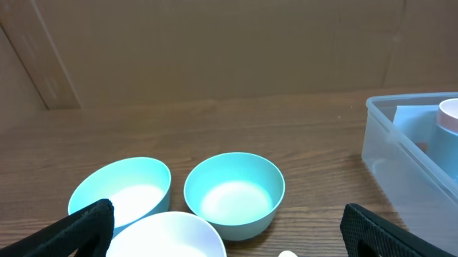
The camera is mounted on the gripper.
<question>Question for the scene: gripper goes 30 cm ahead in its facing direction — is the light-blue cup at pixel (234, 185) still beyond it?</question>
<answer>No.</answer>
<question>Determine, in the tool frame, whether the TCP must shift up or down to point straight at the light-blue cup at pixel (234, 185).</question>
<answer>It's down.</answer>
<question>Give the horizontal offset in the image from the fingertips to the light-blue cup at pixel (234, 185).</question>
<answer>I'd say 0.6 cm right.</answer>
